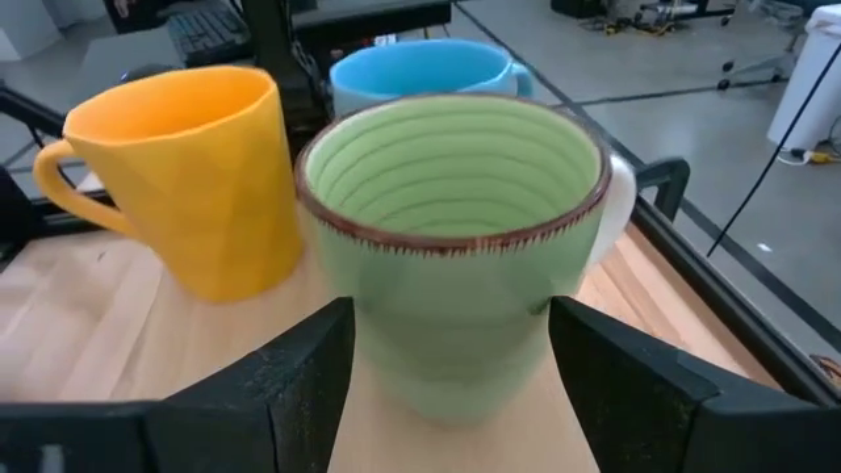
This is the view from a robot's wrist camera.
### If the photo were rotated 90 degrees counterclockwise, would the blue mug at (434, 66) appear below or above the handle at (57, 189)?
(A) above (B) below
(A)

### Tapping the handle at (57, 189) on its right side as the camera sees it: will that move the handle at (57, 189) away from the blue mug at (434, 66)?
(A) no (B) yes
(B)

